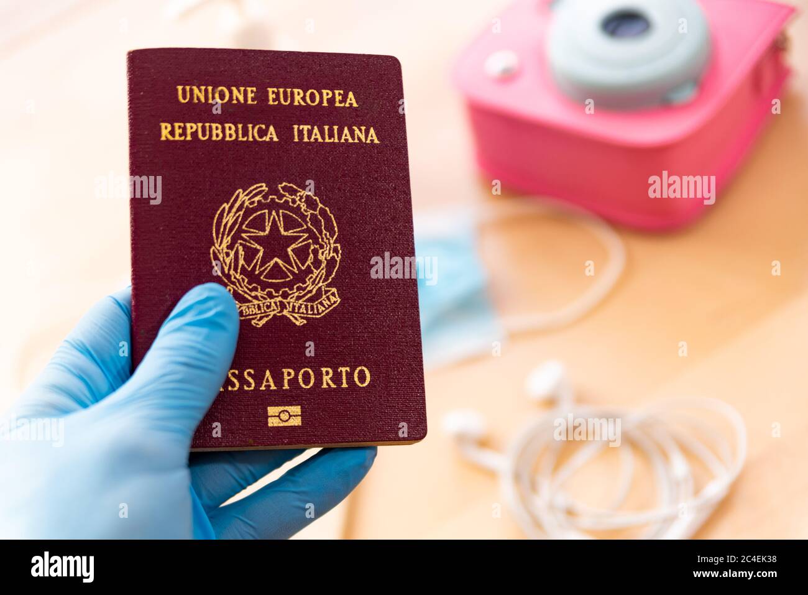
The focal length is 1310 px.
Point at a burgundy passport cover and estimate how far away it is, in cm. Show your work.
Location: (283, 236)
Endpoints: (225, 51), (344, 443)
Size in the image = sqrt((344 - 225)**2 + (443 - 51)**2) = 410 px
Physical size ~ 13.8 cm
Depth = focal length * physical size / size in the image = 1310 * 13.8 / 410 = 44.1 cm
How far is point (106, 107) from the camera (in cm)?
69.2
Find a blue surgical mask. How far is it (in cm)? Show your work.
Location: (468, 283)
Endpoints: (419, 299), (624, 250)
Size in the image = sqrt((624 - 419)**2 + (299 - 250)**2) = 211 px
Physical size ~ 10.1 cm
Depth = focal length * physical size / size in the image = 1310 * 10.1 / 211 = 62.7 cm
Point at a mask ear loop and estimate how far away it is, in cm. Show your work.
Location: (590, 292)
Endpoints: (532, 198), (586, 313)
Size in the image = sqrt((586 - 532)**2 + (313 - 198)**2) = 127 px
Physical size ~ 6.0 cm
Depth = focal length * physical size / size in the image = 1310 * 6.0 / 127 = 61.9 cm
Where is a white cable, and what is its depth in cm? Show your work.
Location: (637, 438)
Endpoints: (469, 459), (743, 462)
Size in the image = sqrt((743 - 469)**2 + (462 - 459)**2) = 274 px
Physical size ~ 11.8 cm
Depth = focal length * physical size / size in the image = 1310 * 11.8 / 274 = 56.4 cm
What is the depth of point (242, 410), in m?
0.437
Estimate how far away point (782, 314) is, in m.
0.593
